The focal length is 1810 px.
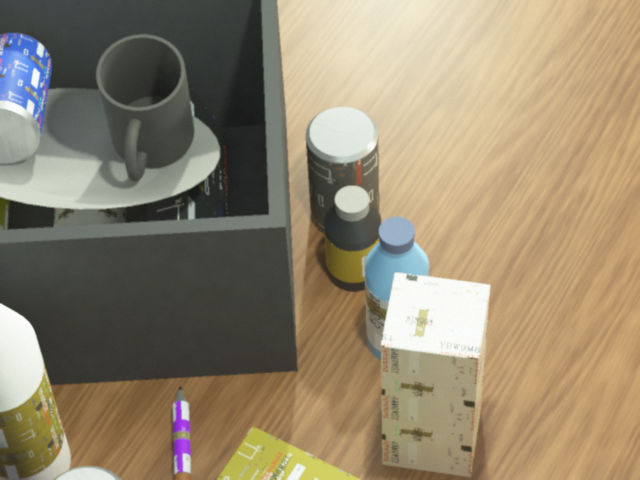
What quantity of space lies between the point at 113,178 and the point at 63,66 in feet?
0.583

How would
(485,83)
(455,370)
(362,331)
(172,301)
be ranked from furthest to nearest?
1. (485,83)
2. (362,331)
3. (172,301)
4. (455,370)

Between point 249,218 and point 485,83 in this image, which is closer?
point 249,218

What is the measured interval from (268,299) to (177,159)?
0.167m

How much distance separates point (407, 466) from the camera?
1567 millimetres

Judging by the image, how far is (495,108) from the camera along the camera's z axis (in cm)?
180.4

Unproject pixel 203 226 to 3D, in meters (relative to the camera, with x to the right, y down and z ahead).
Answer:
(-0.094, -0.011, 1.456)

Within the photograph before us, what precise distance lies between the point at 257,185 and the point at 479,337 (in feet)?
1.327

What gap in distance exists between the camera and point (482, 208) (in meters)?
1.732

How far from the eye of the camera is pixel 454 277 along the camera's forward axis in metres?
1.686

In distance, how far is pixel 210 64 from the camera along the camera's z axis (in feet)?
5.647

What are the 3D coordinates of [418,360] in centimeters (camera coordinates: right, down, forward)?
(7.8, 9.5, 142.5)

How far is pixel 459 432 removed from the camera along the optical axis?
1.504 metres

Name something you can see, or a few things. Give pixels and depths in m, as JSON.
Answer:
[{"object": "marker", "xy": [181, 437], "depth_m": 1.579}, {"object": "bottle", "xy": [350, 237], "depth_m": 1.617}]

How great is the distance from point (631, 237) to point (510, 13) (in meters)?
0.305

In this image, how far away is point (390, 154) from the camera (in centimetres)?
177.4

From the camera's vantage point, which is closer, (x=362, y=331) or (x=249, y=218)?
(x=249, y=218)

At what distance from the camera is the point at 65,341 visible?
1574 mm
